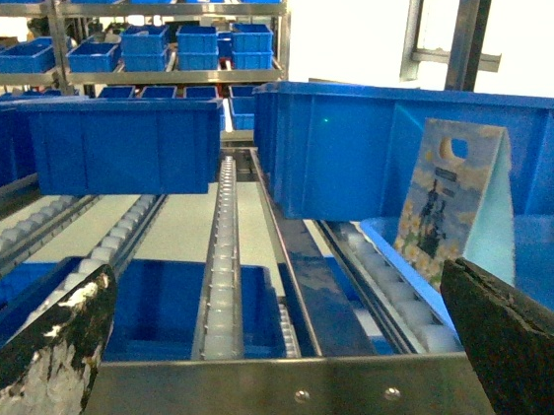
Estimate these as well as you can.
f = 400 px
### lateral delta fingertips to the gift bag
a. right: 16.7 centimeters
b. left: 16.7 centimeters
a

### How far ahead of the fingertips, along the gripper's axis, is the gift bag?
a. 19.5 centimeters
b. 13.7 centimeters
a

